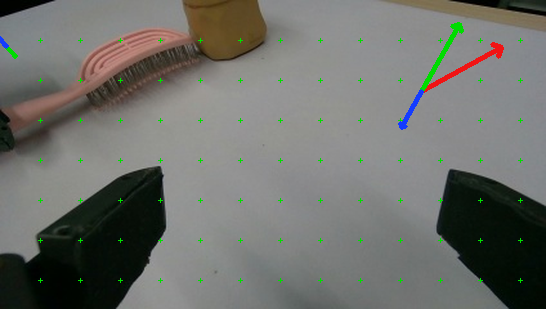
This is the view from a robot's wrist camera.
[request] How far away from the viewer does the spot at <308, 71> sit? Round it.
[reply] 27cm
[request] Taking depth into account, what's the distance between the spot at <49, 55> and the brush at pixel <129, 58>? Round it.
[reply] 20cm
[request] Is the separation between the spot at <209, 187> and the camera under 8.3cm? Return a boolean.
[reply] false
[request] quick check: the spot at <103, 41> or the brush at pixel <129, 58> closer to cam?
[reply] the brush at pixel <129, 58>
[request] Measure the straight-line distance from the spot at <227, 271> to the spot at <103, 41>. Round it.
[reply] 37cm
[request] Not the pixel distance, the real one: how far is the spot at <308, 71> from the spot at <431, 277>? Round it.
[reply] 20cm
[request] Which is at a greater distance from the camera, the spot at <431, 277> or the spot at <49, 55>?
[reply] the spot at <49, 55>
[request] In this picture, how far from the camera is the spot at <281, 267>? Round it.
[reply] 15cm
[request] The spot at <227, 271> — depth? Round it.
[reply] 16cm
